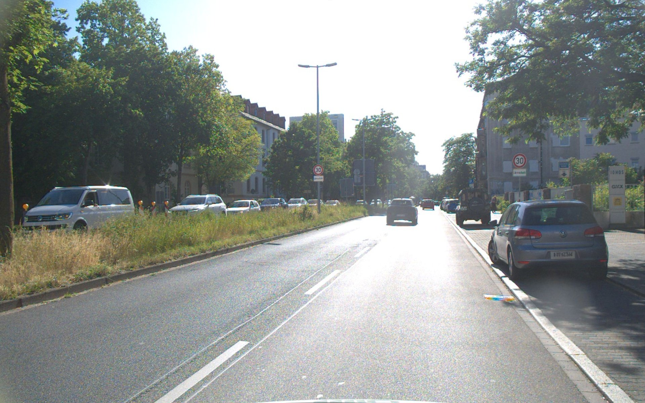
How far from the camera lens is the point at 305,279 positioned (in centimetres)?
1025

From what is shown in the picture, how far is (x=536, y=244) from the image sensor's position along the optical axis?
32.8 ft

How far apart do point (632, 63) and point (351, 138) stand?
173 ft

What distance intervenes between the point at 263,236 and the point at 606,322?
43.5 feet

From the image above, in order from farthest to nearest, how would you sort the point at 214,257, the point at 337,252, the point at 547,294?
1. the point at 337,252
2. the point at 214,257
3. the point at 547,294

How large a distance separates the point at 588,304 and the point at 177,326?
19.4 ft

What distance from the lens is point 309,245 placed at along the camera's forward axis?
17221mm

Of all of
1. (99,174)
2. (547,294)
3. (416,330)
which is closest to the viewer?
(416,330)

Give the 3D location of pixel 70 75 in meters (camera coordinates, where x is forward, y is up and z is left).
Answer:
(38.77, 8.40, 18.43)

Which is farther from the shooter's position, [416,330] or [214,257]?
[214,257]

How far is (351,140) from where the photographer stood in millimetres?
65110

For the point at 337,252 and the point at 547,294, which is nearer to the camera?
the point at 547,294

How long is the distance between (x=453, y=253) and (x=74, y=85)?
29.8 meters

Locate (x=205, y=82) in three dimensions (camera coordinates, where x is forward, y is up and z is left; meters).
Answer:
(52.42, 10.71, 11.79)

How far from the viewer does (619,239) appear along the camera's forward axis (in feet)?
56.7

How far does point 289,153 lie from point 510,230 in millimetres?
66717

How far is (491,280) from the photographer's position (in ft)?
35.5

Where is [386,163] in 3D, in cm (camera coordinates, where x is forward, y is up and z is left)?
(6765, 415, -733)

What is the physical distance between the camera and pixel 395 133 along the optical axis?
6536 cm

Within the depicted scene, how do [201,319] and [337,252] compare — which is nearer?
[201,319]

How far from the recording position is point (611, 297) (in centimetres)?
849

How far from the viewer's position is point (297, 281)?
10.1 metres

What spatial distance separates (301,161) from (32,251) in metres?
65.3
